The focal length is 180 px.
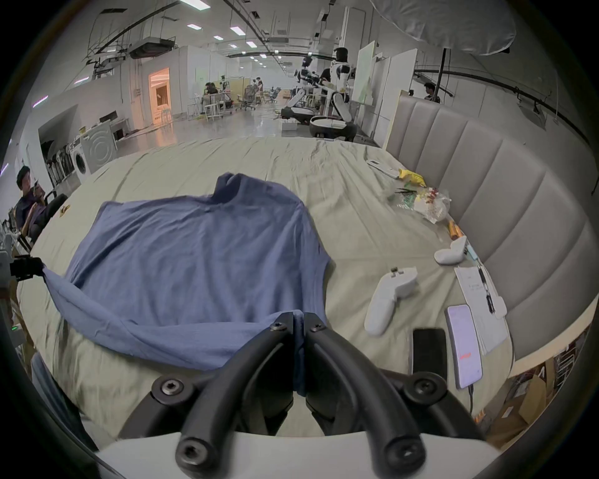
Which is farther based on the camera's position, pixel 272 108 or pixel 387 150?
pixel 272 108

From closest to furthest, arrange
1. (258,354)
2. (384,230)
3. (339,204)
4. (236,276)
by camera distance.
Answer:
(258,354) → (236,276) → (384,230) → (339,204)

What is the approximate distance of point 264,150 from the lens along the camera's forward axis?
64.9cm

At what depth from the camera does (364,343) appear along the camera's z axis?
8.30 inches

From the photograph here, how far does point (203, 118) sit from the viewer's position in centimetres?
405.8

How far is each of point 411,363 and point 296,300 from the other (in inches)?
8.00

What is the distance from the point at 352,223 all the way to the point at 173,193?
1.583ft

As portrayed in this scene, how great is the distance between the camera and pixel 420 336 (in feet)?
0.682

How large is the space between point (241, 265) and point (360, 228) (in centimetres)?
25.3

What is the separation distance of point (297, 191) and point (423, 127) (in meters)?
0.623

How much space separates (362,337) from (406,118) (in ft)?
3.017

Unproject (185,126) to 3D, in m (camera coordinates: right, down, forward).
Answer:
(-3.152, -3.137, 3.552)

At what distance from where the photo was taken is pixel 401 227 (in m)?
0.387

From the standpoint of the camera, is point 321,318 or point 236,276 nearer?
point 321,318

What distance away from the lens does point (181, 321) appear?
203mm

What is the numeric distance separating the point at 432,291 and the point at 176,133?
5.066 m

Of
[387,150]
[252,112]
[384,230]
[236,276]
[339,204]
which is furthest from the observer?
[252,112]

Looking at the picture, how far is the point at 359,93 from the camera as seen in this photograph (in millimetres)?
2513

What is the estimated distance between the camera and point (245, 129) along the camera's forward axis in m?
2.975

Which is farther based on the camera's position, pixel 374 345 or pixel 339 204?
pixel 339 204

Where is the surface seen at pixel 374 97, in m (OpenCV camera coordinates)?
(1.447, -2.760, 2.491)

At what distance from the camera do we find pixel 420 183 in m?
0.546

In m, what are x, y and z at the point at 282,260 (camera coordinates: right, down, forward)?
(-0.029, 0.035, 0.295)
